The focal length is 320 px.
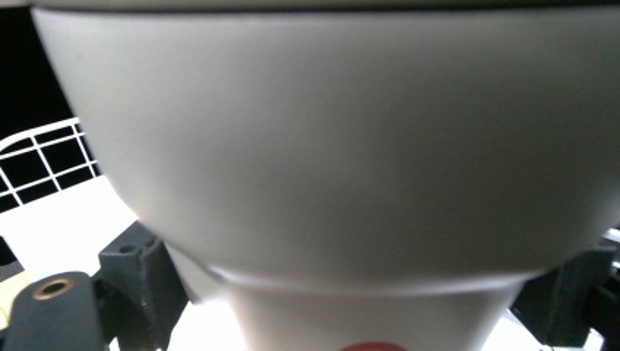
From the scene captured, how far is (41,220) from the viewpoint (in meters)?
0.225
